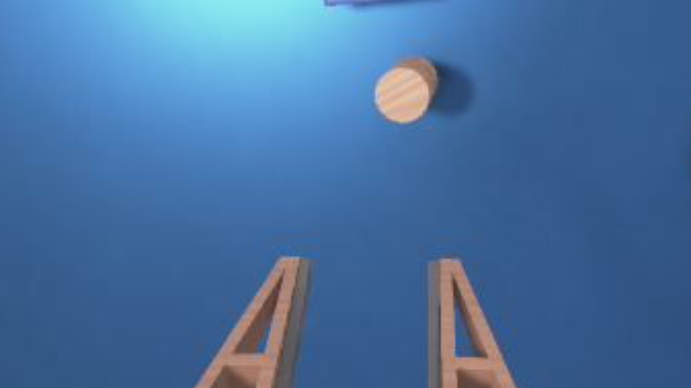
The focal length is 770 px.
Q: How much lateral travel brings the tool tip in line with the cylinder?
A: Right by 5 millimetres
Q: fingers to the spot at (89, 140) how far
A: About 220 millimetres
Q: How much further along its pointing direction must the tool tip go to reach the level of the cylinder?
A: About 119 millimetres
